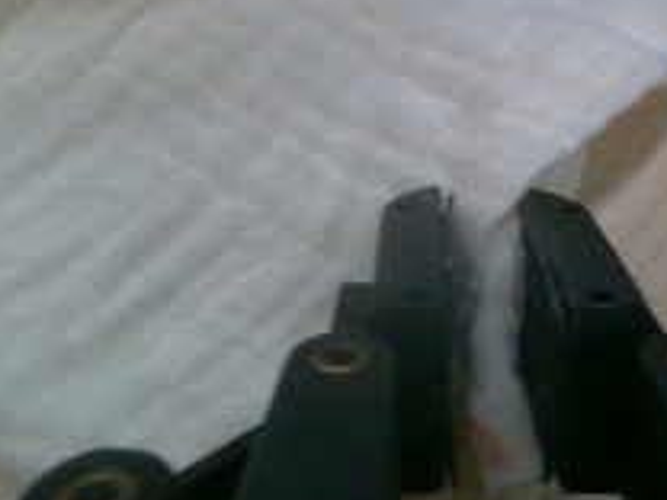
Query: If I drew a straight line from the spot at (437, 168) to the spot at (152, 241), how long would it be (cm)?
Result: 4.6 cm
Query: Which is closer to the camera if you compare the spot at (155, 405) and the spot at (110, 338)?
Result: the spot at (155, 405)
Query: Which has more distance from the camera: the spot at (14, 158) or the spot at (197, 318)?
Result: the spot at (14, 158)
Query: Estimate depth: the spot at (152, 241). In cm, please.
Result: 11.2 cm
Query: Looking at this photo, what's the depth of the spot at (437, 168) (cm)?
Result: 10.9 cm
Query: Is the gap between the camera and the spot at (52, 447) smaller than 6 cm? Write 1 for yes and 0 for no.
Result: 0
